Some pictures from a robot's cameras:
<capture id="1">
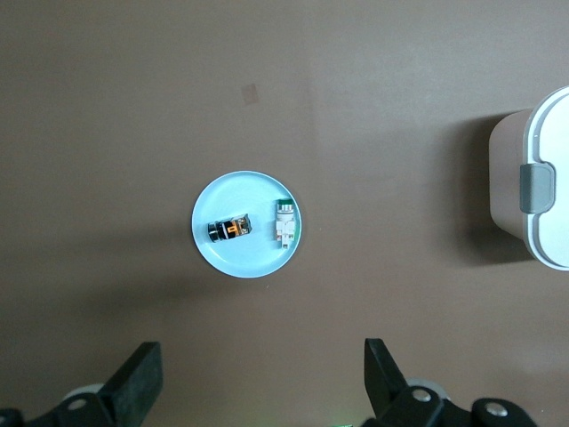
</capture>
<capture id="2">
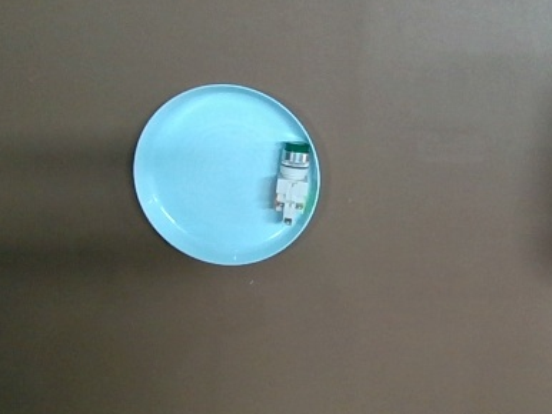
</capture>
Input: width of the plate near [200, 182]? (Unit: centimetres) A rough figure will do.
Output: around 19cm
